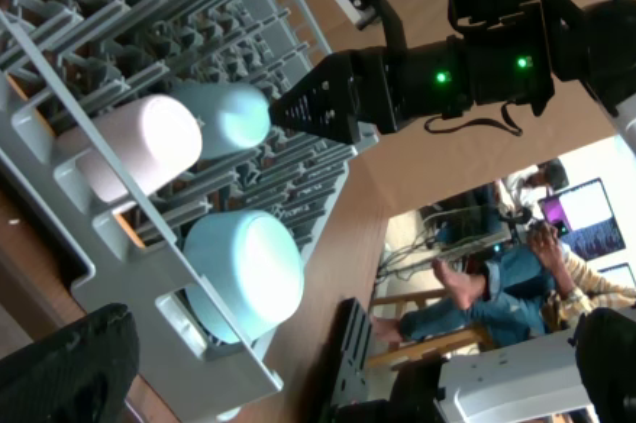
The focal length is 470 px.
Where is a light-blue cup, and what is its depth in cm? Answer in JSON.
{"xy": [229, 106], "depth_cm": 40.8}
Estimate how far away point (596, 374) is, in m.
0.09
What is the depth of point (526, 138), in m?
0.89
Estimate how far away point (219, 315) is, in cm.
33.9
